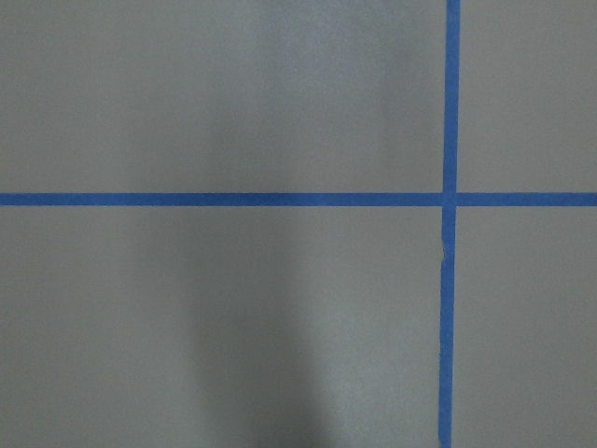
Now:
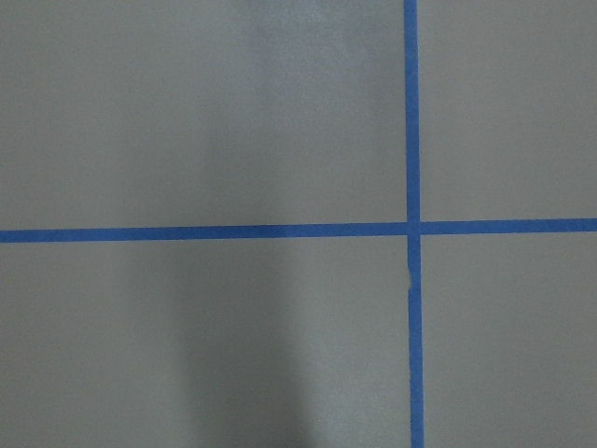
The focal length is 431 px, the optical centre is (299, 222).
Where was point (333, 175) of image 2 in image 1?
[363, 139]
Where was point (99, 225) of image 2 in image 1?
[109, 189]
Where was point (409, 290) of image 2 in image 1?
[441, 266]
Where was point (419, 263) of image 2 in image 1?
[453, 237]
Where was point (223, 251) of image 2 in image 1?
[242, 220]
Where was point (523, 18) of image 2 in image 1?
out of view
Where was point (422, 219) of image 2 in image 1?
[458, 190]
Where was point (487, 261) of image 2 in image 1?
[526, 237]
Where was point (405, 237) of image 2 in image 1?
[440, 208]
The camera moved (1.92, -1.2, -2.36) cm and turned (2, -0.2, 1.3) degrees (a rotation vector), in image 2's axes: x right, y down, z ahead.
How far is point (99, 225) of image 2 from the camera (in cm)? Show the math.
Same point in image 1: (109, 189)
Lens distortion: small
With the camera's turn undone = (109, 189) rotated by (-2, 0.2, -1.3) degrees = (111, 208)
Parallax in y = 208 - 225 = -17 px
Pixels from centre = 208 - 222 = -14 px
Depth = (focal length * move down - pixels from centre * move ahead) / parallax = (431 * (-1.2) - (-14) * (-2.36)) / (-17) = (-517.2 - 33.04) / (-17) = -550.24 / (-17) = 32.4 cm
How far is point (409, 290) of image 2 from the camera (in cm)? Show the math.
Same point in image 1: (441, 266)
Lens distortion: small
With the camera's turn undone = (441, 266) rotated by (-2, 0.2, -1.3) degrees = (444, 278)
Parallax in x = 444 - 409 = 35 px
Pixels from centre = 444 - 299 = 145 px
Depth = (focal length * move right - pixels from centre * move ahead) / parallax = (431 * 1.92 - 145 * (-2.36)) / 35 = (827.52 - (-342.2)) / 35 = 1169.72 / 35 = 33.4 cm
